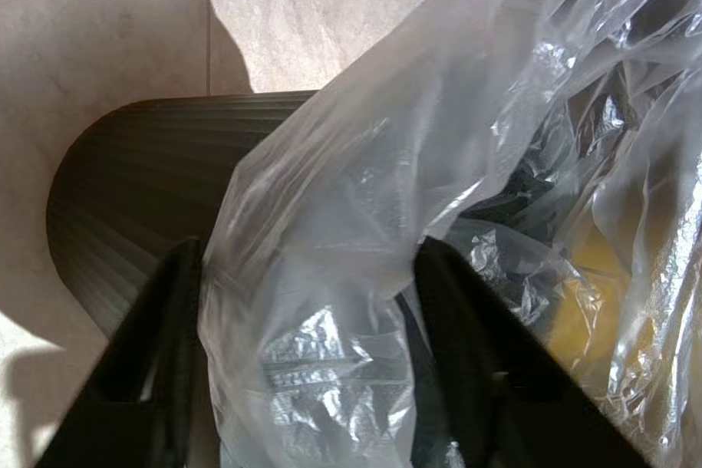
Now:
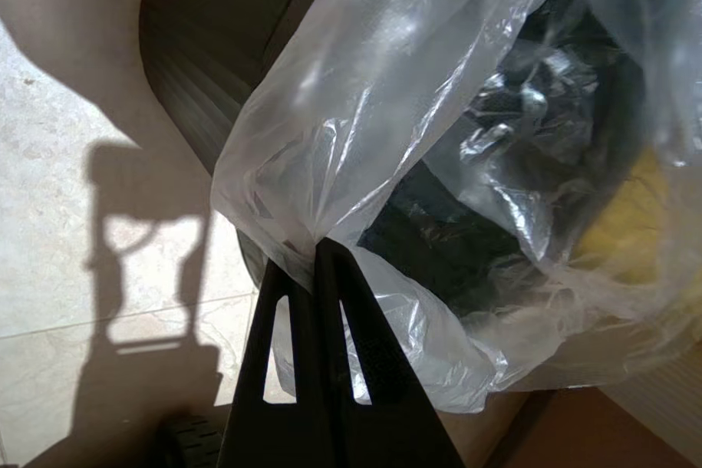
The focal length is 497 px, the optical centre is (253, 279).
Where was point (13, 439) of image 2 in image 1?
out of view
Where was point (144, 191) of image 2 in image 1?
[73, 391]
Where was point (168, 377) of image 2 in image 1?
out of view
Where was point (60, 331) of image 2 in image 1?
out of view
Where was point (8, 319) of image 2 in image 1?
out of view
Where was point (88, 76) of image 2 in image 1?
out of view
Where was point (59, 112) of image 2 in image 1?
out of view
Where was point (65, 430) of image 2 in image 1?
out of view
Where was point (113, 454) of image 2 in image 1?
out of view
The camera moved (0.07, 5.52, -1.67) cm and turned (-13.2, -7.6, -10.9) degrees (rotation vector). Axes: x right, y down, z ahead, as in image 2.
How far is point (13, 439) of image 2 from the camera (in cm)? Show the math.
Same point in image 1: out of view, so can't triangulate
Depth by eye ≈ 59.0 cm
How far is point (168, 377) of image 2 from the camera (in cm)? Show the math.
Same point in image 1: out of view, so can't triangulate
Depth by eye ≈ 64.5 cm
